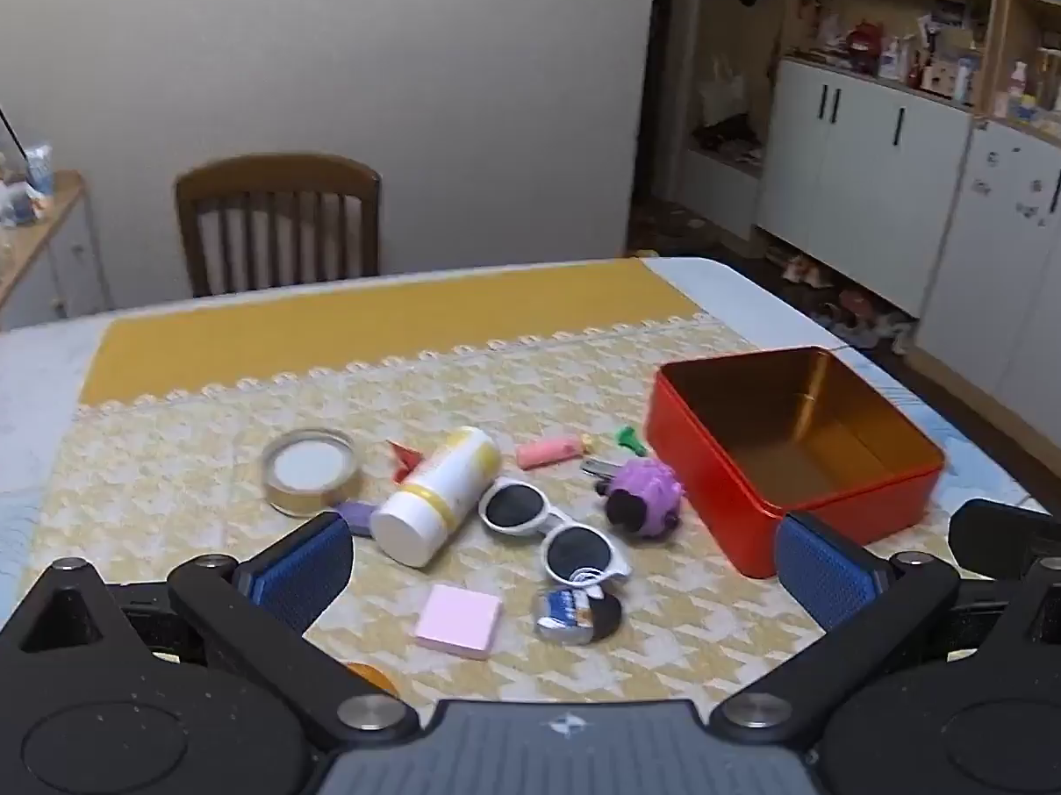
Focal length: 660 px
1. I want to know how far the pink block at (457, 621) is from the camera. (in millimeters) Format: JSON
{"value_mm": 357}
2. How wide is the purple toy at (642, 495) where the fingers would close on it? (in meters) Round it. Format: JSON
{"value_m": 0.05}
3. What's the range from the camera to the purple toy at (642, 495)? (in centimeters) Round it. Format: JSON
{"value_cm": 43}
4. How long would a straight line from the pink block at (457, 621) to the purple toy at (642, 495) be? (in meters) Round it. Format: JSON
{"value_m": 0.15}
